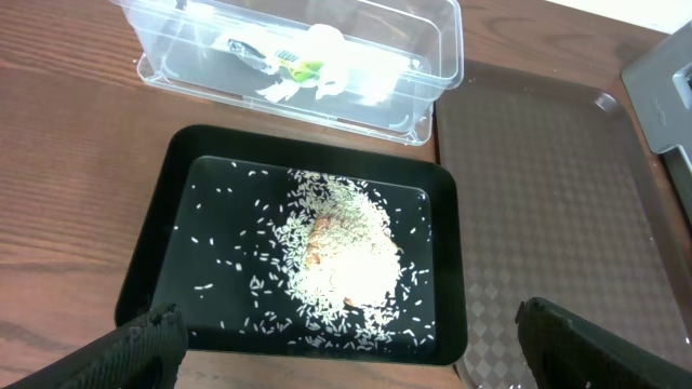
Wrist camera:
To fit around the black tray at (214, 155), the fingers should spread 7.5 inches.
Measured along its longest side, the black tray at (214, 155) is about 10.9 inches.
